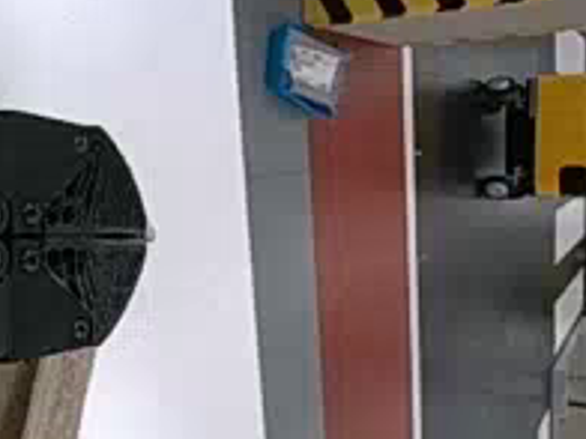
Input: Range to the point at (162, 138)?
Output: Somewhere near 0.52 m.
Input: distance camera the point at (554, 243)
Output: Estimated at 6.25 m.
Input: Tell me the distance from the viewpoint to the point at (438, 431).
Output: I'd estimate 3.47 m.
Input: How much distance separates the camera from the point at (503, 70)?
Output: Estimated at 4.48 m.
